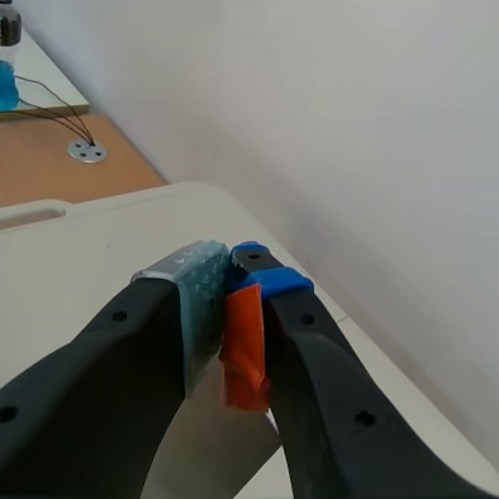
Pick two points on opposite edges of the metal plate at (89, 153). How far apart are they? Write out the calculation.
Physical span: about 6.8 cm
Edges: (69, 151), (105, 151)
Span in pixels = 105 - 69 = 36 px
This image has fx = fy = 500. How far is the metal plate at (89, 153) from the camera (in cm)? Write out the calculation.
Distance = focal length * physical span / span in pixels = 500 * 6.8 / 36 = 94.4 cm
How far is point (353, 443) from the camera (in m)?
0.062
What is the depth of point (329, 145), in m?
0.701
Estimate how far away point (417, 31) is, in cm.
57.2
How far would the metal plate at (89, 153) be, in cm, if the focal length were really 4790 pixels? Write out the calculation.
Distance = focal length * physical span / span in pixels = 4790 * 6.8 / 36 = 904.8 cm
